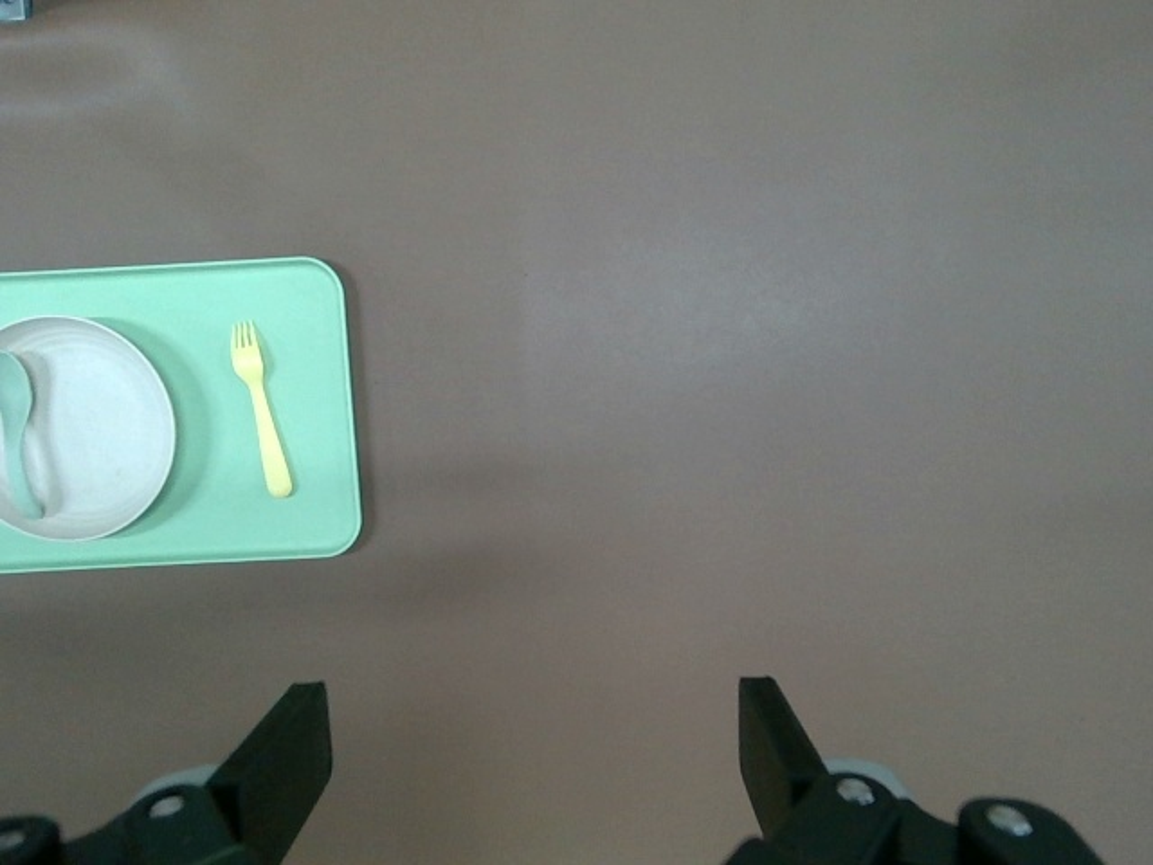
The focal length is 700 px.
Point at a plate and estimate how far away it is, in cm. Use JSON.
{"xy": [99, 426], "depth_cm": 61.8}
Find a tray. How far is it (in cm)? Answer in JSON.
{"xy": [332, 525], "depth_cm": 62.6}
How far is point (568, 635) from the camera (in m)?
0.637
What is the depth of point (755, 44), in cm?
58.8
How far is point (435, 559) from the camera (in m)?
0.632
